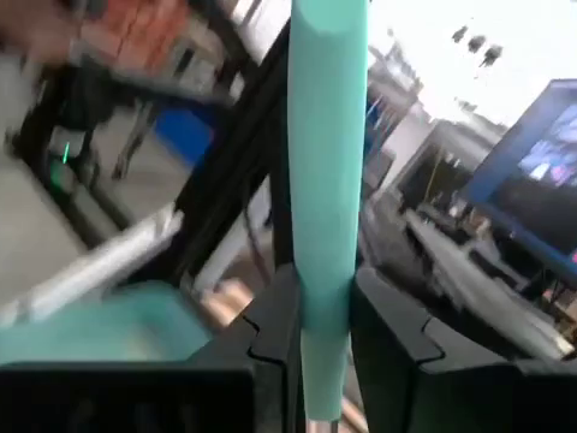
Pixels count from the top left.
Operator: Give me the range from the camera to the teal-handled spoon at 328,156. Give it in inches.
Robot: 3.1 inches.
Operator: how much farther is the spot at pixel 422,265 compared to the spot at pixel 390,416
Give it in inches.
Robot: 28.7 inches.
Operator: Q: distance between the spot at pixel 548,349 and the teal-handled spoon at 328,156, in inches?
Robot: 29.7 inches.
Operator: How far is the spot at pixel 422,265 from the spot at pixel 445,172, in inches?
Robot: 125.1 inches.
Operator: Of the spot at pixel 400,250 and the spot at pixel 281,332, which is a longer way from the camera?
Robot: The spot at pixel 400,250.
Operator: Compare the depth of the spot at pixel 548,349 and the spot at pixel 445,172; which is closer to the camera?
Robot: The spot at pixel 548,349.
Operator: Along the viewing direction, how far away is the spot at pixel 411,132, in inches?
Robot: 152.2 inches.
